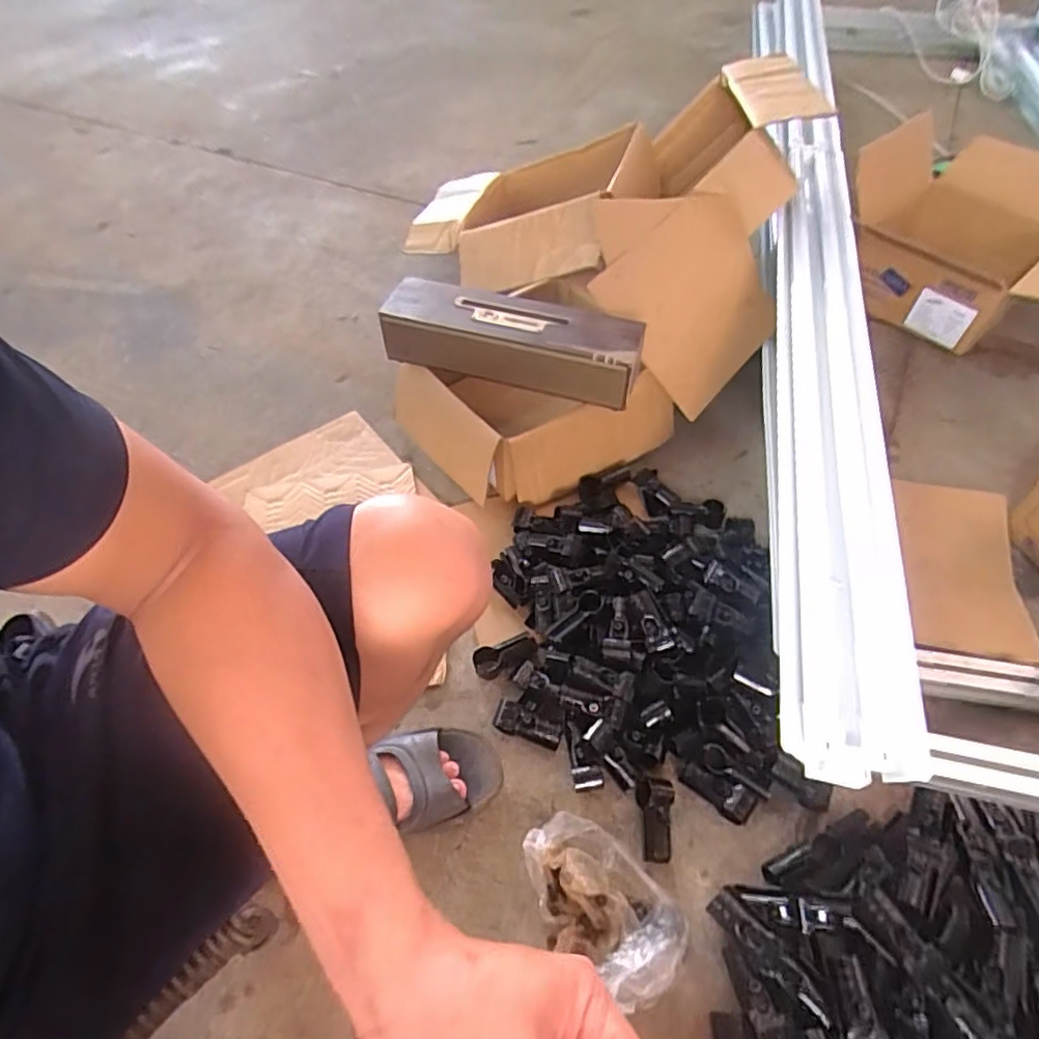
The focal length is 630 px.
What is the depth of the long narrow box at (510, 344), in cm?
92.7
